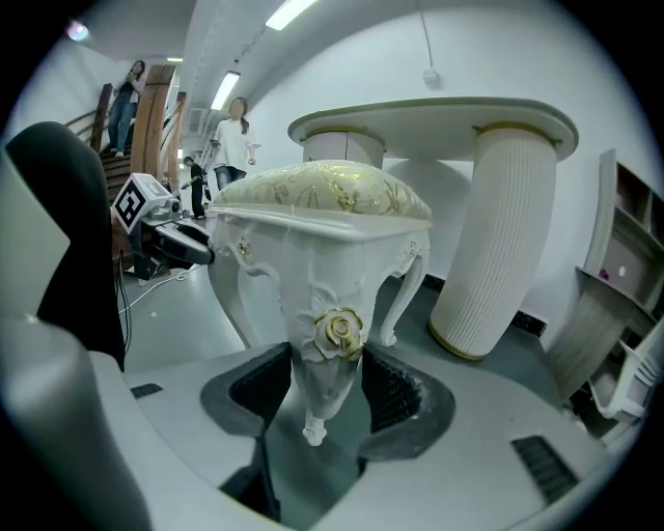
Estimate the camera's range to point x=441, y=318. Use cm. about 46.9 centimeters
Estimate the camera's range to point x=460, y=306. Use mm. about 395 millimeters
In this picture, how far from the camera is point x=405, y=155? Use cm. about 71.1 centimeters
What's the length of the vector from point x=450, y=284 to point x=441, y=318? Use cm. about 12.5 centimeters
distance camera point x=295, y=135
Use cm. about 59.6 centimeters
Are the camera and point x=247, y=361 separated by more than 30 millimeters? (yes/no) yes
